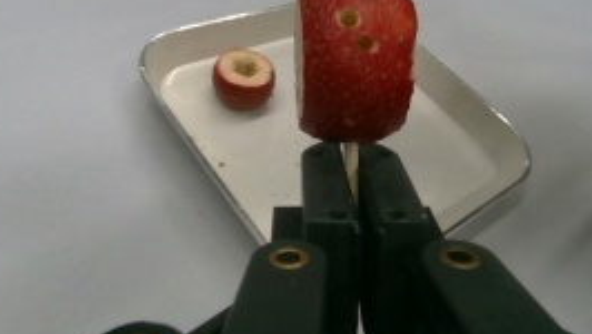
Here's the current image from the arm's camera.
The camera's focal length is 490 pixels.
The small cored slice measures 0.027 m across.
The range from the camera to the small cored slice is 0.218 m.
